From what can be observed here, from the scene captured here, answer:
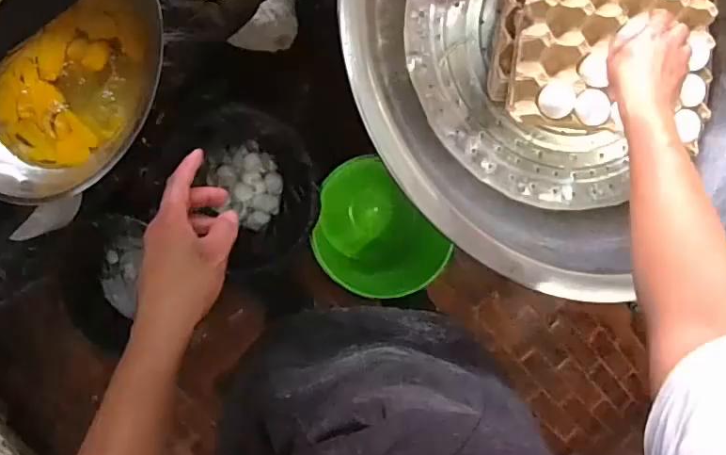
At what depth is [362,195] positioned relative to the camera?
4.605 feet

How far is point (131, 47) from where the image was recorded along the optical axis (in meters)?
0.608

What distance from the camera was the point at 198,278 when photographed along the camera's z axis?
0.447 m

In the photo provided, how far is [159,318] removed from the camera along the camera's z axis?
0.424m

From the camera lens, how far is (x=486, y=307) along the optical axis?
4.775 feet

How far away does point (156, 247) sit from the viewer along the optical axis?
0.452m

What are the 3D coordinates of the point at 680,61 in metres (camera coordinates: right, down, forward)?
(0.331, -0.170, 0.525)

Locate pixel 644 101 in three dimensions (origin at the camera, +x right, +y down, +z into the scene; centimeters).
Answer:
(26.3, -11.5, 48.9)

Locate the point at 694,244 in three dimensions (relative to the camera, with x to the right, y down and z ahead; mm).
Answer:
(262, 19, 408)

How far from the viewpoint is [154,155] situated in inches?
42.32

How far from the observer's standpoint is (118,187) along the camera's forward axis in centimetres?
106.6

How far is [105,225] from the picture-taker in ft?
3.478
